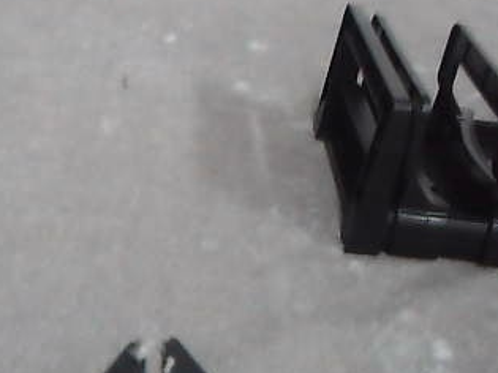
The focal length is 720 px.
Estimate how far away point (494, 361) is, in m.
0.287
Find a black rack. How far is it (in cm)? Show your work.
Pixel: (464, 214)
Edges: (474, 260), (493, 63)
Size in pixels = sqrt((493 - 474)**2 + (260 - 63)**2) = 198 px
Actual size ~ 9.3 cm
Depth = focal length * actual size / size in pixels = 720 * 9.3 / 198 = 33.8 cm
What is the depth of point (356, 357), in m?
0.281
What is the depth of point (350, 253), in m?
0.336
